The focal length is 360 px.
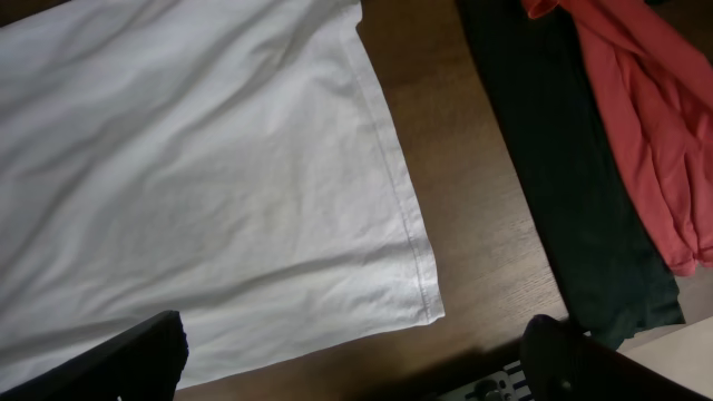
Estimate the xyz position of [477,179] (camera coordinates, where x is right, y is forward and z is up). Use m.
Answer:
(0.130, 0.380, 0.020)

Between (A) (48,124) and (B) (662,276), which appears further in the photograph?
(B) (662,276)

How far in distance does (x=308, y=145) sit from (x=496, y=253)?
233 mm

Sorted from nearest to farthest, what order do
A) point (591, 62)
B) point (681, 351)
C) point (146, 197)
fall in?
1. point (591, 62)
2. point (146, 197)
3. point (681, 351)

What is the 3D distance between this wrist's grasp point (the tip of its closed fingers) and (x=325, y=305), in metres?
0.316

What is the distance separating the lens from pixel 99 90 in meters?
0.358

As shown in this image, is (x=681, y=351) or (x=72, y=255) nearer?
(x=72, y=255)

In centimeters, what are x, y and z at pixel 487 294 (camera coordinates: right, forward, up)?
(14.9, 40.1, -10.6)

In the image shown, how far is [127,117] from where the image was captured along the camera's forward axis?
0.362m

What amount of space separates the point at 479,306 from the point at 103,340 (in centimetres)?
42.3

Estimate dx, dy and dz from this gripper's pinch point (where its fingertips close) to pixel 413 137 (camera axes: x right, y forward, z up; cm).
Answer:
(6.2, 27.7, 9.8)

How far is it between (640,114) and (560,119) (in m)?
0.080

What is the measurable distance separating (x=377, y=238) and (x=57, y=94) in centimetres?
35.5

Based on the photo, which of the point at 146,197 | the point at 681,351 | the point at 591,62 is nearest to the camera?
the point at 591,62

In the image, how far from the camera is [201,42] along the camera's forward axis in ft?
1.157

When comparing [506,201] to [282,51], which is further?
[506,201]

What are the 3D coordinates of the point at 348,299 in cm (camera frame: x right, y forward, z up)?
(-0.6, 39.8, -11.0)

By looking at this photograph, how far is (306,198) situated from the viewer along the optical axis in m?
0.379

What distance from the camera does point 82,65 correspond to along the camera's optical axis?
0.354 m

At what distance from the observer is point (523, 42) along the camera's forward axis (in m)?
0.348

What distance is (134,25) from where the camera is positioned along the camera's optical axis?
0.349 meters

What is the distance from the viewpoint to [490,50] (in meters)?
0.352

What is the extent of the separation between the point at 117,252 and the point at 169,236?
0.060 metres

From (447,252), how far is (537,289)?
11.3cm

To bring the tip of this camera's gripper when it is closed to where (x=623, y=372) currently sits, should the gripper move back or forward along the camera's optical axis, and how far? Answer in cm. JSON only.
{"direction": "back", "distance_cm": 3.2}

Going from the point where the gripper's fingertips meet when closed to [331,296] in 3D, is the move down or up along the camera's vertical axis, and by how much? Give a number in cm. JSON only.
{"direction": "down", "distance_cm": 7.2}

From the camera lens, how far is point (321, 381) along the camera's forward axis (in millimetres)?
415
